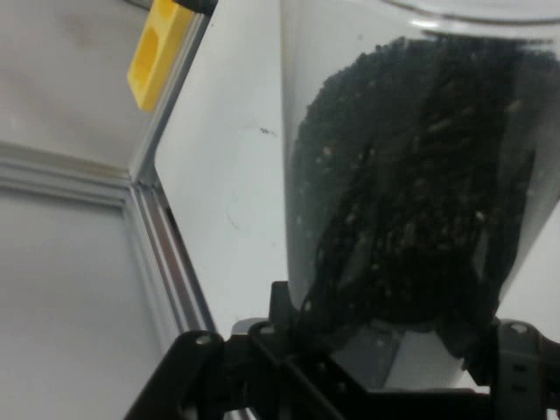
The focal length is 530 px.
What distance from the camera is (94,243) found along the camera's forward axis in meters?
0.90

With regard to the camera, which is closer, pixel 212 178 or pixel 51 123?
pixel 212 178

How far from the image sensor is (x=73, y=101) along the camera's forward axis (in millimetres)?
1214

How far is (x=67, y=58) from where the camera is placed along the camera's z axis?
1341 millimetres

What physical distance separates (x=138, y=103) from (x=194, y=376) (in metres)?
0.94

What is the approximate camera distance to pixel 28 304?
73.7 centimetres

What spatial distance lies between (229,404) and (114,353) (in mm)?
667

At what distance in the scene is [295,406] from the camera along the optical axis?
109 mm

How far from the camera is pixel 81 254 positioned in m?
0.87

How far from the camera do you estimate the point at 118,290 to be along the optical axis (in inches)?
33.16

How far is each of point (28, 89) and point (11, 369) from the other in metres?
0.71

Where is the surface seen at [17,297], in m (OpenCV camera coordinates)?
(-0.363, 0.122, 0.737)

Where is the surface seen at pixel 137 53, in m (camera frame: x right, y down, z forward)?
(-0.272, -0.297, 1.017)

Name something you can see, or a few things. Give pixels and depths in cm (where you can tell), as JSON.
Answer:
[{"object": "cup", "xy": [411, 166]}, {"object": "dark grains", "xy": [402, 201]}, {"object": "yellow block", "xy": [157, 49], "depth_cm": 95.9}]

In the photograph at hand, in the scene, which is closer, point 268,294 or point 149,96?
point 268,294

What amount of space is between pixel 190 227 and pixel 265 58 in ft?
0.81

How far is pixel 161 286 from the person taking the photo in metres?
0.84

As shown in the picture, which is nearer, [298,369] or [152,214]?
[298,369]
